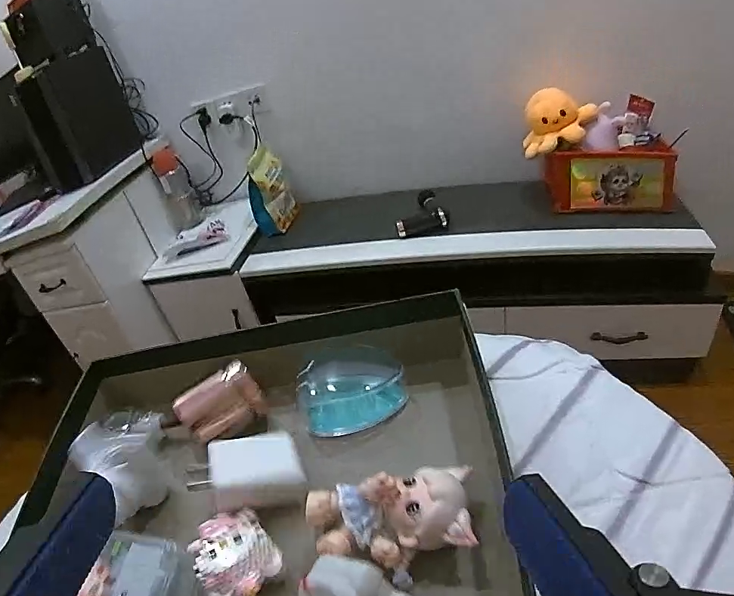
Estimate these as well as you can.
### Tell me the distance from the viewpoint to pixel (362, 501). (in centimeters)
About 20.2 cm.

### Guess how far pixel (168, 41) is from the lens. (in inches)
About 44.7 in.

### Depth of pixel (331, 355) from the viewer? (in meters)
About 0.300 m.

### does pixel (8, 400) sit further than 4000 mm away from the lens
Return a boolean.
False

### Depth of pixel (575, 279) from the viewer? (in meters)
About 1.004 m.

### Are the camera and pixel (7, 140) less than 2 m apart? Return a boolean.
True

